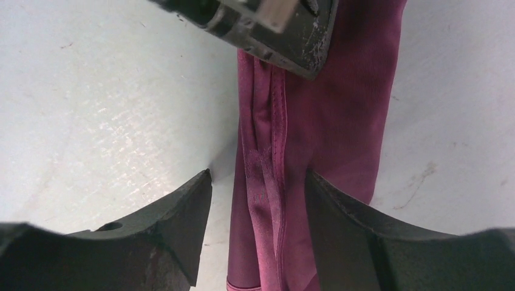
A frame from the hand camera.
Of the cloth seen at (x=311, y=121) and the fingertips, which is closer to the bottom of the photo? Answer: the fingertips
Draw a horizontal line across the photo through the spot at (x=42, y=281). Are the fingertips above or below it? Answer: above
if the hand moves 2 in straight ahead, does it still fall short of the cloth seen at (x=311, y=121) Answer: no
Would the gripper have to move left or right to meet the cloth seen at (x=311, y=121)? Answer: right
